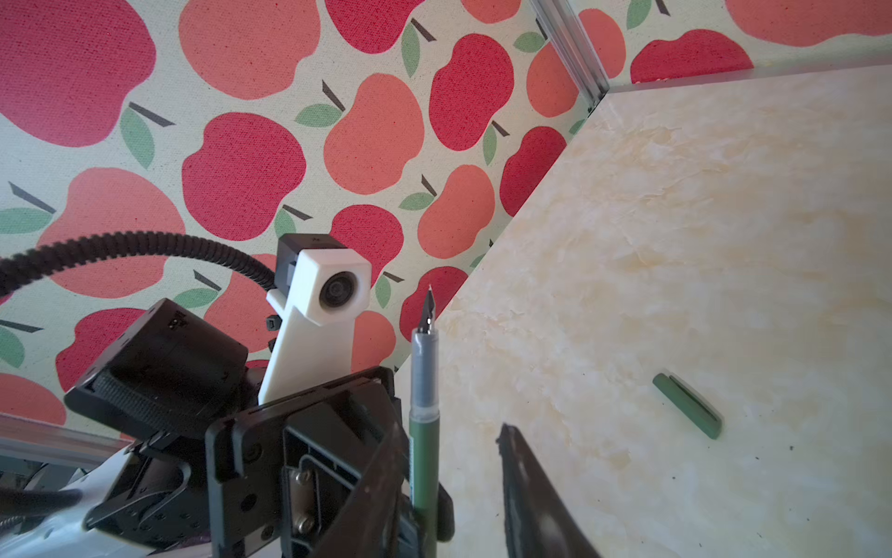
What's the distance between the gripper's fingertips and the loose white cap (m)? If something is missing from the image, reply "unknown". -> unknown
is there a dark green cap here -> yes
